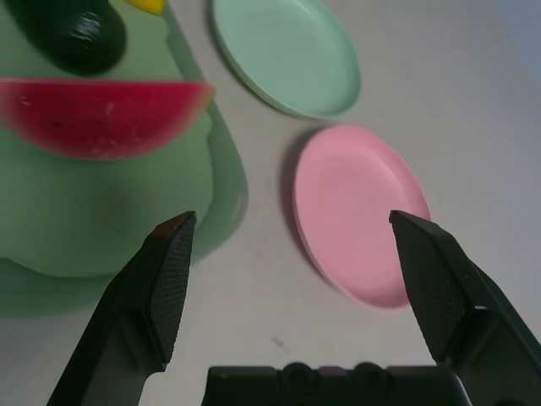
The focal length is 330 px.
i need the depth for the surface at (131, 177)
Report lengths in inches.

That's 9.8in.

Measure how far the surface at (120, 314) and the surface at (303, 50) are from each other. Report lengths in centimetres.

It comes to 38.5cm.

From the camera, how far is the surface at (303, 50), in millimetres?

Depth: 392mm.

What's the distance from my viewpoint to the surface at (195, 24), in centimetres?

Close to 33.1cm.

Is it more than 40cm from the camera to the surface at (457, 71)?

Yes.

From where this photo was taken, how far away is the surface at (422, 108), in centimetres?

49.6cm, roughly.

